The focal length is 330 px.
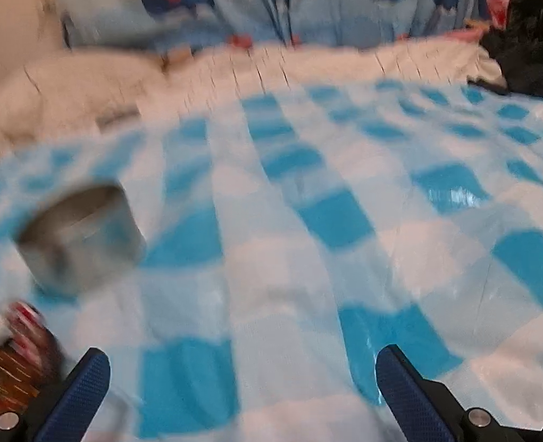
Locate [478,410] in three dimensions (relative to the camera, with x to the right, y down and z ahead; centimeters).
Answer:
(5.6, 4.6, 6.2)

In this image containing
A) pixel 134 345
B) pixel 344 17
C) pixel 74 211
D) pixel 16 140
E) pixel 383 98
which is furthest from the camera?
pixel 344 17

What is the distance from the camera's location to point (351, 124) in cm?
34.8

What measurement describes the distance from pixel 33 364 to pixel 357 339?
0.17m

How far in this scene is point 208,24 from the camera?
3.007 ft

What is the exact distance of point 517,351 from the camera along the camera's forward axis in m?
0.11

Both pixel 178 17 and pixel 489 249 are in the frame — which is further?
pixel 178 17

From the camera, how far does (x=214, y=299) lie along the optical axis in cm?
17.0

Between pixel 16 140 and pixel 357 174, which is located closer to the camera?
pixel 357 174

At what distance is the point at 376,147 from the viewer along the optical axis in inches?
11.07

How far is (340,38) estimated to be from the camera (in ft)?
2.88

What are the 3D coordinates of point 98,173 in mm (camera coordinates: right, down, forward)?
(-218, -65, 373)

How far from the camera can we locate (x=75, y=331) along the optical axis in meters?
0.17

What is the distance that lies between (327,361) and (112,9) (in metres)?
1.18

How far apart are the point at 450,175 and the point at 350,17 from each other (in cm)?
82.8

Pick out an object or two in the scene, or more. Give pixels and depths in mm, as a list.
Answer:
- tin (81,238): 188 mm

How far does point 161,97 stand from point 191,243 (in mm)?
632

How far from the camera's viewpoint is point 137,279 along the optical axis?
0.20m
